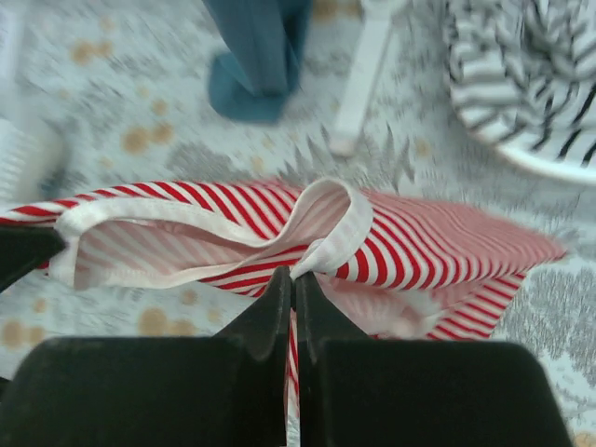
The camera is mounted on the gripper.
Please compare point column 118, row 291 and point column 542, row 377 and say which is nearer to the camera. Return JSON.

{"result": "point column 542, row 377"}

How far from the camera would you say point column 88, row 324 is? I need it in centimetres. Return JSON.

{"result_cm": 47.9}

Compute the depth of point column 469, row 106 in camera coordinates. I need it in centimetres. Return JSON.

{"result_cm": 29.1}

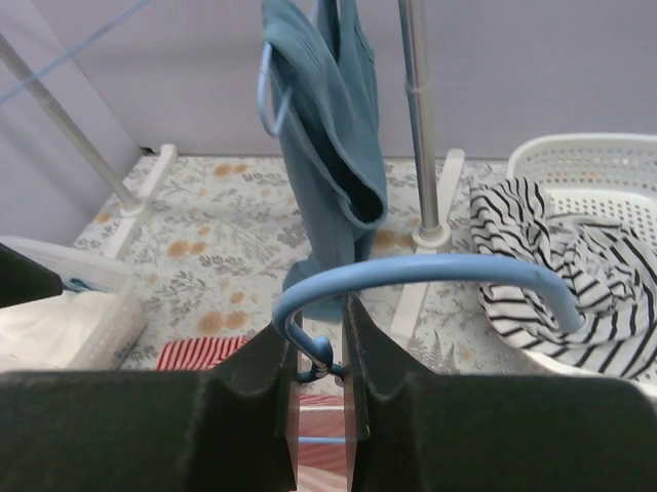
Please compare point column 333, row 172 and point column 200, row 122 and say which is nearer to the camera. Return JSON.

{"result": "point column 333, row 172"}

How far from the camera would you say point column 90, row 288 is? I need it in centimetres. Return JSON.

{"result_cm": 63.4}

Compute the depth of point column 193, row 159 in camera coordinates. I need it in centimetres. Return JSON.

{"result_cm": 87.0}

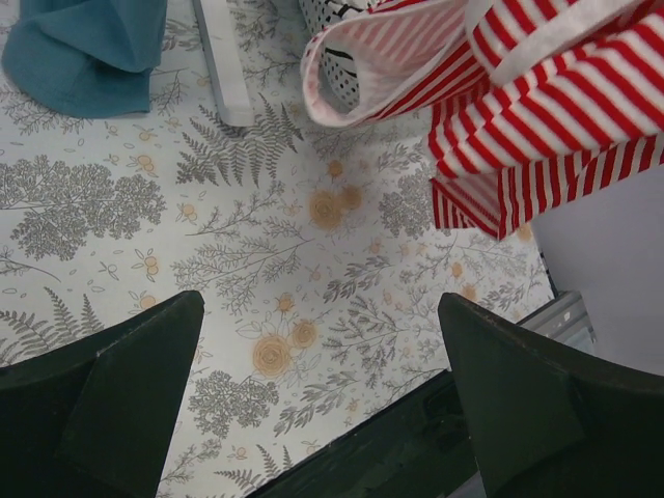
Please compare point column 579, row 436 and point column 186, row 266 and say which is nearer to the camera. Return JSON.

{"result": "point column 579, row 436"}

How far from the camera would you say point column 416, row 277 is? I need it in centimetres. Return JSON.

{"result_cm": 51.8}

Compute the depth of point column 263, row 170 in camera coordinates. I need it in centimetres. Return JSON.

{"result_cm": 43.6}

